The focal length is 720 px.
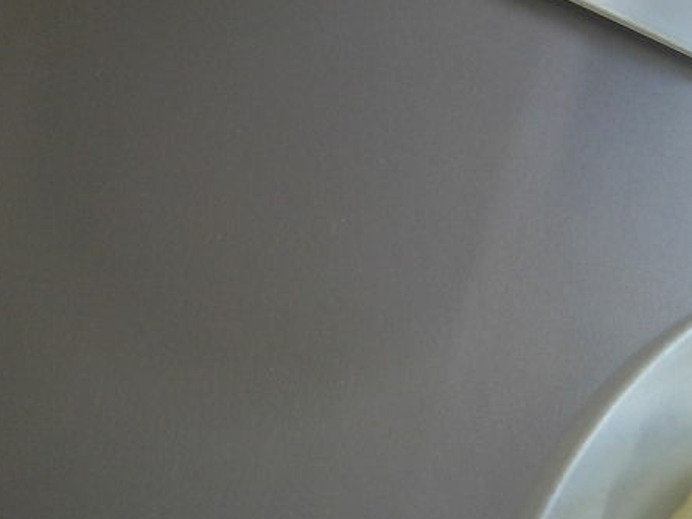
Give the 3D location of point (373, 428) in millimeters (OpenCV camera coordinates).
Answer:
(14, 83, 351)

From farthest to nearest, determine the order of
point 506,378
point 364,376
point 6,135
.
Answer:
point 506,378, point 364,376, point 6,135

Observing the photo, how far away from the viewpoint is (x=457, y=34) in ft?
1.140

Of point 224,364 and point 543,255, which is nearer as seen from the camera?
point 224,364

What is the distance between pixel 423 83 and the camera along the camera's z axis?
0.344m

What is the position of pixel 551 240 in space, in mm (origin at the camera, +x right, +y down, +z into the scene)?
(109, -10, 379)

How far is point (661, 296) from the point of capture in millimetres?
410

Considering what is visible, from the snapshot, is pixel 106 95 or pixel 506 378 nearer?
pixel 106 95

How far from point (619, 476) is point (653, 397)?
0.079ft

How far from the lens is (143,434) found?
12.28 inches

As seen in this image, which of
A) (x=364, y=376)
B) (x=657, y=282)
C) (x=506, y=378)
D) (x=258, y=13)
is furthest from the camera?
(x=657, y=282)

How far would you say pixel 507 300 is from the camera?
14.66 inches

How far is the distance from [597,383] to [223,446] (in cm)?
21.1

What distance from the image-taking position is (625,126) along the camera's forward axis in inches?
15.31

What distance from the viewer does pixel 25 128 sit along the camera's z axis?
285mm

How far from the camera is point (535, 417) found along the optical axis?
1.266ft

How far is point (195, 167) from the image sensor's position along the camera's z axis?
310mm

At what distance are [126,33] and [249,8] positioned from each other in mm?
52

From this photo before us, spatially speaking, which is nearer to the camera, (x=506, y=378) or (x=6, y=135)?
(x=6, y=135)

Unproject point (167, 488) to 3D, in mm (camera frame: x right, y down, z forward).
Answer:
(-78, 100, 318)

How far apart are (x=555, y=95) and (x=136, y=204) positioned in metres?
0.215

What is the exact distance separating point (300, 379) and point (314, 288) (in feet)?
0.142

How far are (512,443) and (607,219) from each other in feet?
0.436
